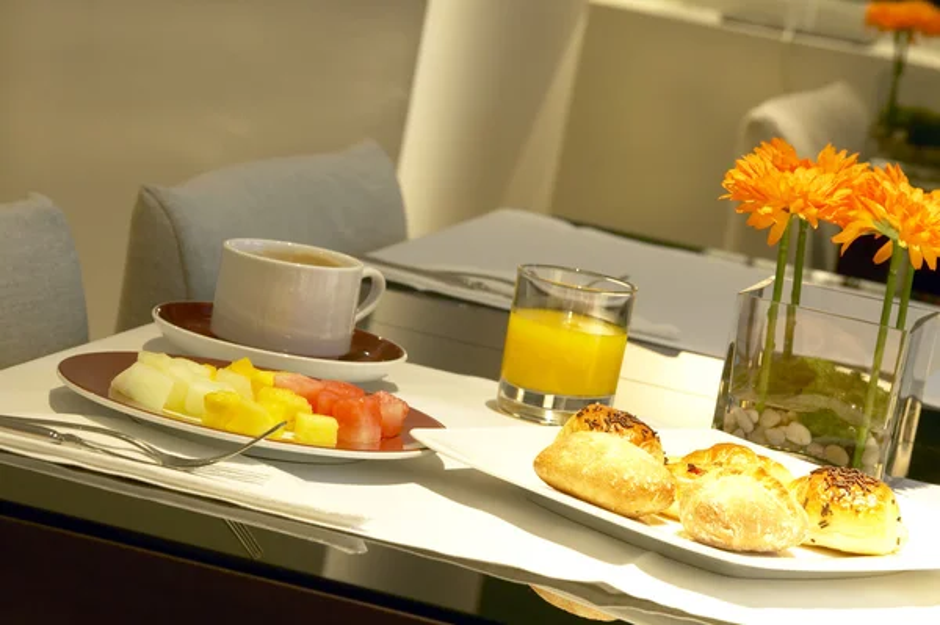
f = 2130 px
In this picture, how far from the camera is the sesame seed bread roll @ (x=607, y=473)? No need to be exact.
Looks like 109cm.
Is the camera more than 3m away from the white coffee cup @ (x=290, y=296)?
no
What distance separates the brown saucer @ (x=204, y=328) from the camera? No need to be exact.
It's 132cm away.
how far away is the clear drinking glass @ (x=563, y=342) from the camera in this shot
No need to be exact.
Somewhere near 131cm.
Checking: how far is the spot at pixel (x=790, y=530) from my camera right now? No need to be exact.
108cm from the camera.
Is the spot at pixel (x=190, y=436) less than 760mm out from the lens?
no
